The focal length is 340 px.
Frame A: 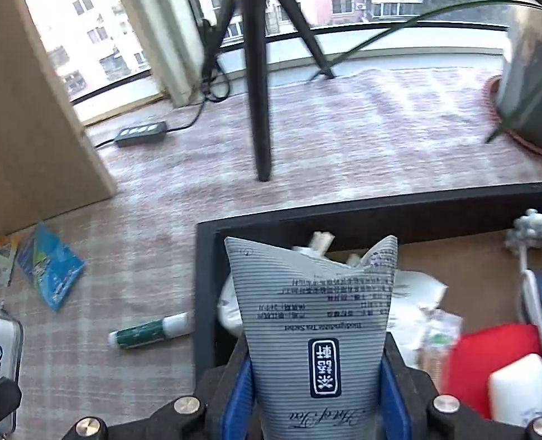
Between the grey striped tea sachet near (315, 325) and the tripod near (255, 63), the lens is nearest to the grey striped tea sachet.
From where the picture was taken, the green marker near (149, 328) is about 9.0 in away.
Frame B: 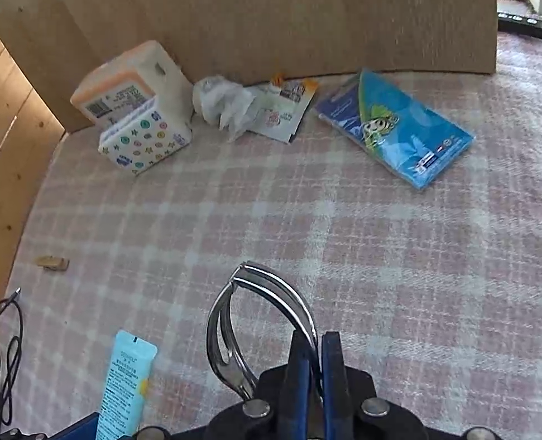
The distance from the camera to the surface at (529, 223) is 6.1 in.
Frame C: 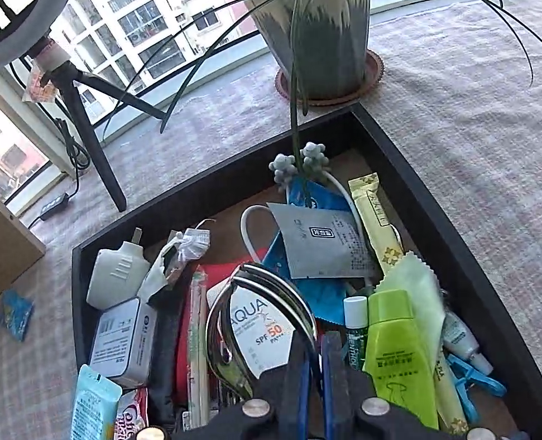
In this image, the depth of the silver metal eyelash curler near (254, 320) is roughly 7.8 in.
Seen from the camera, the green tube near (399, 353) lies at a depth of 7.1 in.
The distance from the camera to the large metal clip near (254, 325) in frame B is 8.0 in.
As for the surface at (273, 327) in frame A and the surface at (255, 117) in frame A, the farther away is the surface at (255, 117) in frame A.
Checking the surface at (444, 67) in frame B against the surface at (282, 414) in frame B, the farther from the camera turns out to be the surface at (444, 67) in frame B.
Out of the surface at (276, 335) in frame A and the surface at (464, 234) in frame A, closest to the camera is the surface at (276, 335) in frame A.
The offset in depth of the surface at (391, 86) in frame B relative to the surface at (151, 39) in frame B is -1.9 in.
